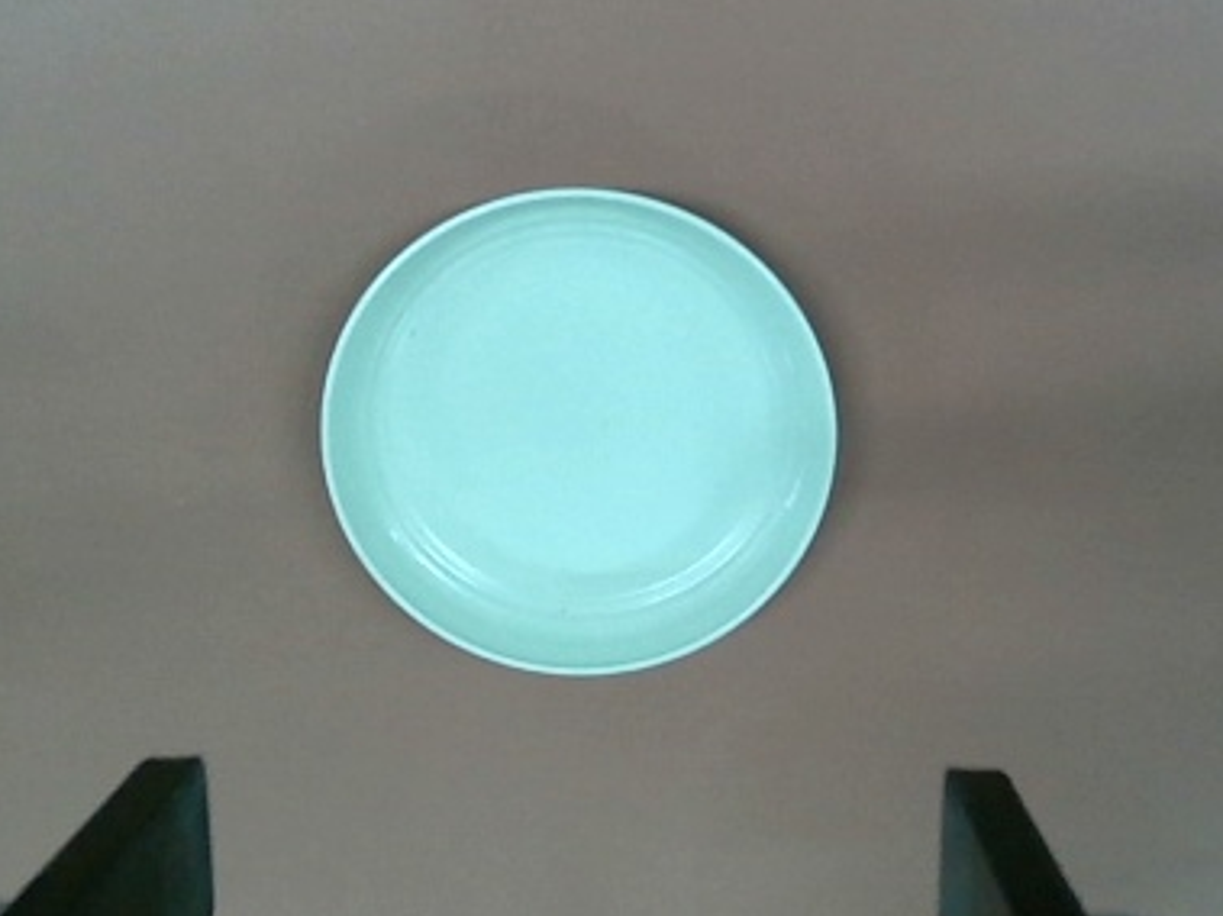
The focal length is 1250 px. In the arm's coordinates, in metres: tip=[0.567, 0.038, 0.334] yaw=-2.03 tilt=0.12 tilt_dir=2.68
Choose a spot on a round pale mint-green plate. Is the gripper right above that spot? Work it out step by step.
Round pale mint-green plate: pixel (579, 424)
Where the gripper would land: (633, 293)
Gap right in the image ≈ -0.023 m
Gap up in the image ≈ -0.054 m
Image right, in the arm's axes = (cos(yaw), sin(yaw)) = (cos(-2.03), sin(-2.03)) = (-0.443, -0.896)
Image up, in the arm's axes = (-sin(yaw), cos(yaw)) = (0.896, -0.443)
Move = gap right · image right + gap up · image up = -0.023 · (-0.443, -0.896) + (-0.054) · (0.896, -0.443) = (-0.038, 0.045) m
Goal = tip + move = (0.567, 0.038) + (-0.038, 0.045) = (0.529, 0.083) m
Distance to move = √((-0.038)² + 0.045²) = 0.059 m
Lined up (within 0.02 m)? 0.059 ≥ 0.02, so no
